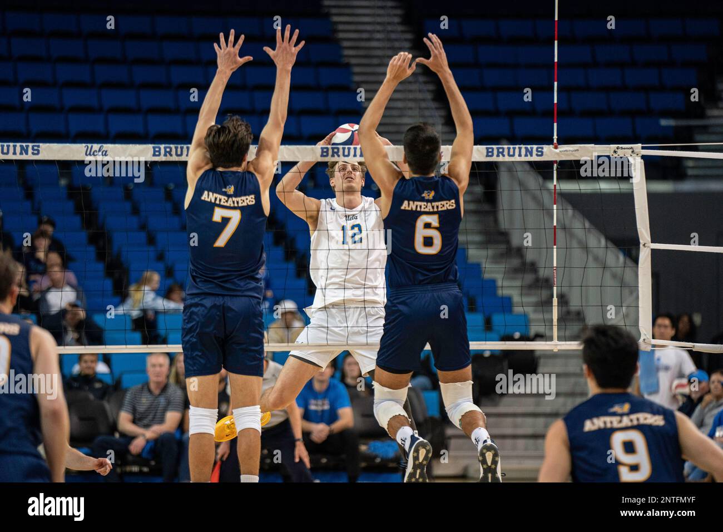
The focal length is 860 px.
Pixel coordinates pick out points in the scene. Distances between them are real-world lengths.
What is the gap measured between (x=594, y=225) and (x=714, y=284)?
7.41 feet

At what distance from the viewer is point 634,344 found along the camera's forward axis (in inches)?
162

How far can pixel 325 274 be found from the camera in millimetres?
7613

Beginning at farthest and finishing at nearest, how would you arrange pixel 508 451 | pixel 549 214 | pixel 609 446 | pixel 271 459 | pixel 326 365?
1. pixel 549 214
2. pixel 508 451
3. pixel 271 459
4. pixel 326 365
5. pixel 609 446

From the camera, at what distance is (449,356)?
19.9 feet

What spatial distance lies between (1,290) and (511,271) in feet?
34.1

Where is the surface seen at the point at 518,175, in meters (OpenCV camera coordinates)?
(2.33, -1.35, 12.84)

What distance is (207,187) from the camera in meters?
5.97

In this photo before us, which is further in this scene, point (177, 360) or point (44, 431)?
point (177, 360)

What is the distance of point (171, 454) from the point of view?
9352mm

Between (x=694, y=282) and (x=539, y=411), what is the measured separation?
149 inches

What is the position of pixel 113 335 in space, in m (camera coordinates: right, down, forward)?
(-3.34, 0.93, 11.59)

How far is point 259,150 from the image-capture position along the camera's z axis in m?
6.21

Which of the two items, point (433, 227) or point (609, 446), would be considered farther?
point (433, 227)

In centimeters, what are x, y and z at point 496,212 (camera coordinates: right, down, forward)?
(233, -93, 1490)

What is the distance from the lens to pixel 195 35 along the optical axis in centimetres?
1720

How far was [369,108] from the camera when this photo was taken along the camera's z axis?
20.2ft

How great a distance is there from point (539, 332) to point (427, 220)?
7112mm

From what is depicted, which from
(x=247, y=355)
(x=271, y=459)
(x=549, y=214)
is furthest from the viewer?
(x=549, y=214)

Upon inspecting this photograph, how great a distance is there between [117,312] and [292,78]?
7.02m

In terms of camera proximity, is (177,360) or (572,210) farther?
(572,210)

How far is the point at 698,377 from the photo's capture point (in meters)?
9.77

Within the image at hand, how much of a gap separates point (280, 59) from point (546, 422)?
23.7 ft
